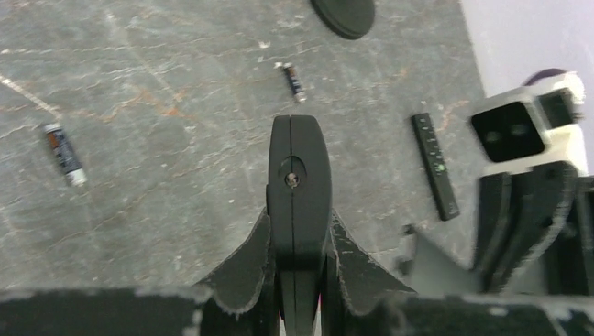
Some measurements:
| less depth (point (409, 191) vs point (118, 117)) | Point (118, 117) |
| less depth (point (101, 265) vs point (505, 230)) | Point (505, 230) |
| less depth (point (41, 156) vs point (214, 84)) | Point (41, 156) |
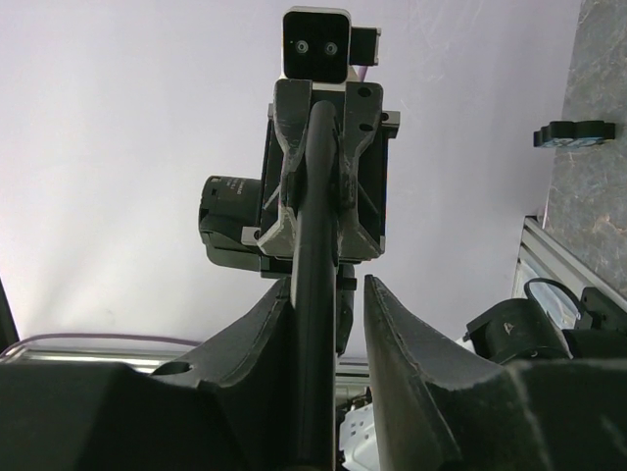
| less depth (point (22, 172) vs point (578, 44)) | Point (578, 44) |
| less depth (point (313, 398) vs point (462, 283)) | Point (313, 398) |
